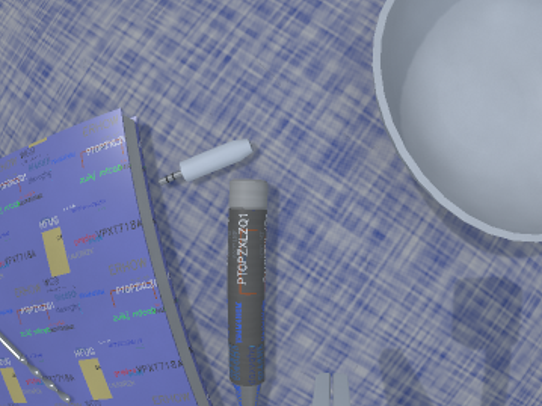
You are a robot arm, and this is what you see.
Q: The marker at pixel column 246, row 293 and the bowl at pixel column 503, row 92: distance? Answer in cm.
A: 16.6 centimeters.
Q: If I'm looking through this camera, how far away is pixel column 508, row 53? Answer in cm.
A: 17.0 centimeters.
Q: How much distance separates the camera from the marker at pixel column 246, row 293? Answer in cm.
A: 17.0 centimeters.
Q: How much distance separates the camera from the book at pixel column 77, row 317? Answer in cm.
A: 17.7 centimeters.
